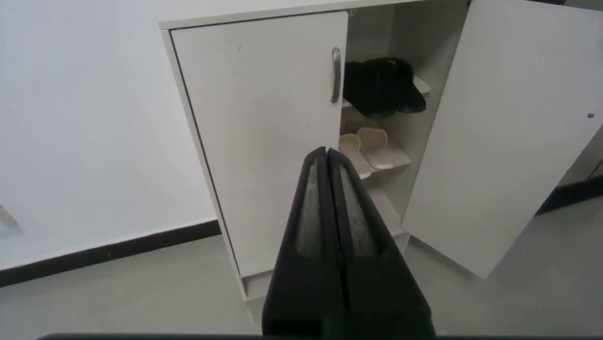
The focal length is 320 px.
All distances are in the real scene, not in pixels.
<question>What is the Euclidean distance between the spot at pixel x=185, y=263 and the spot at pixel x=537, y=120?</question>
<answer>34.8in</answer>
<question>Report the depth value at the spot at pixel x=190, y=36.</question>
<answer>14.2in</answer>
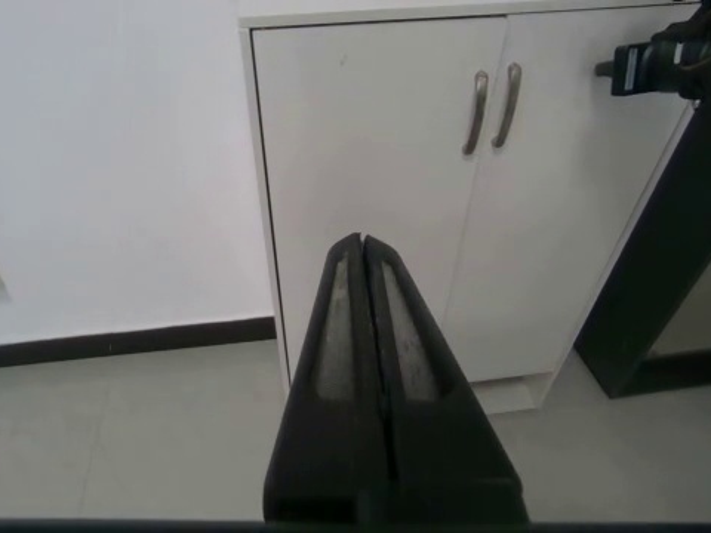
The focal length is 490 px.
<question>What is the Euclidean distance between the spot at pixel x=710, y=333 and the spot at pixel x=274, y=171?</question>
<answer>32.2in</answer>
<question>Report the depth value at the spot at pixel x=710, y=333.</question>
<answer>34.3in</answer>
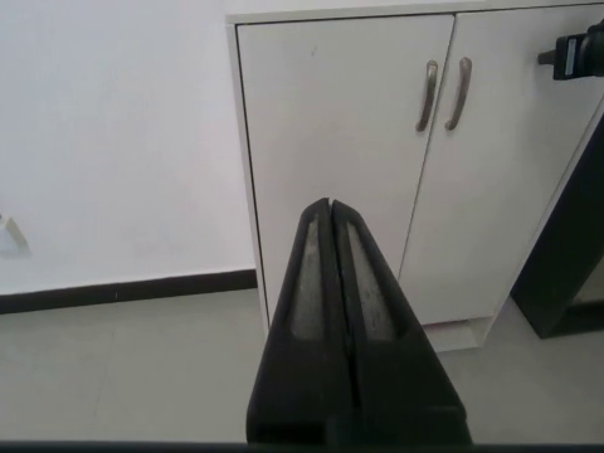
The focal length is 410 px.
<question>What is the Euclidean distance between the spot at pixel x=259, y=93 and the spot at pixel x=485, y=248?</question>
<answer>18.0in</answer>
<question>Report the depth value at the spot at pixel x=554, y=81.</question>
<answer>19.6in</answer>
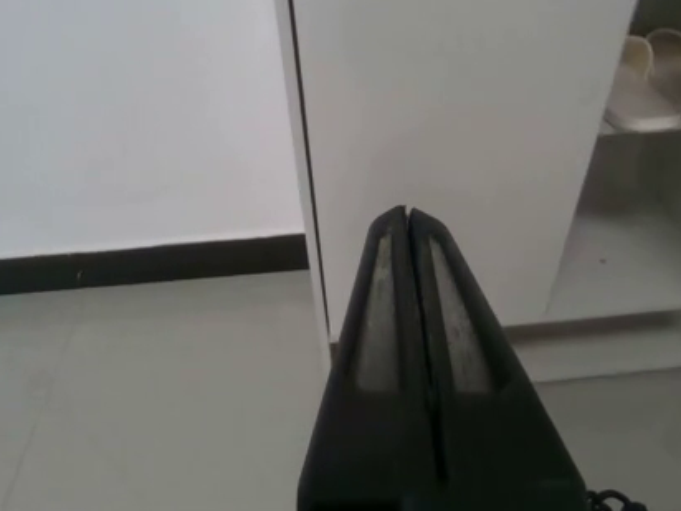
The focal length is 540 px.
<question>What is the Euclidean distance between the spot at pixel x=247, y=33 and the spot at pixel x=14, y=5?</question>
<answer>9.2in</answer>
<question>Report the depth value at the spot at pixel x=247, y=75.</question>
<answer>24.5in</answer>
